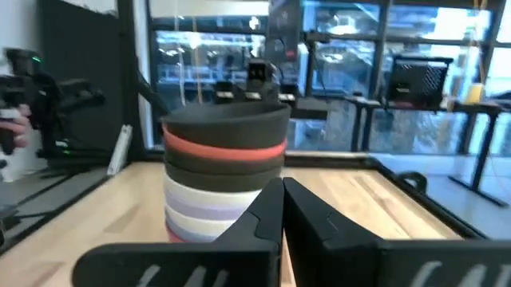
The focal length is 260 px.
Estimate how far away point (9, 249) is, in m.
0.374
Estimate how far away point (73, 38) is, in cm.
253.4
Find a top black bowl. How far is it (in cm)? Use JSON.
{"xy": [242, 124], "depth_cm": 24.9}
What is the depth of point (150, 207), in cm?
51.4
